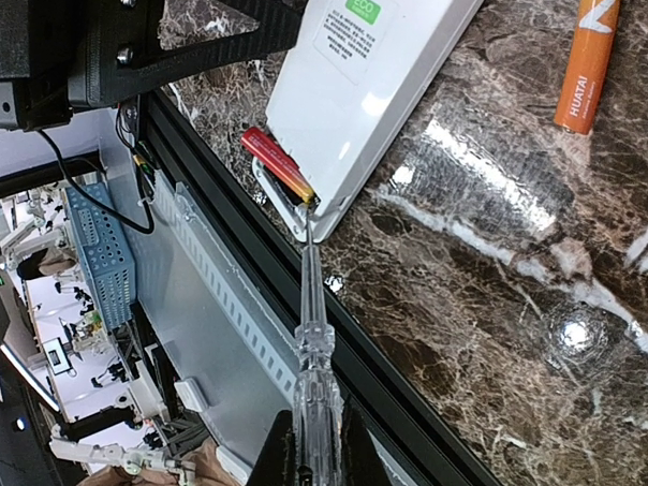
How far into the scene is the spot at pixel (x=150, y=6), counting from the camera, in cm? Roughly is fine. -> 11 centimetres
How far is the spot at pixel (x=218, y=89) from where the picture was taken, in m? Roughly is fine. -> 0.21 metres
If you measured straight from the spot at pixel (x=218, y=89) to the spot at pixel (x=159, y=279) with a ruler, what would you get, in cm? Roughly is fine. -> 32 centimetres
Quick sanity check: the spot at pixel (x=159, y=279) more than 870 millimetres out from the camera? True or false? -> false
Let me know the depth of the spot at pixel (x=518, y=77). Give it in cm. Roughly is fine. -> 9 centimetres
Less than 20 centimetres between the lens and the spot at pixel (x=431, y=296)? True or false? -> true
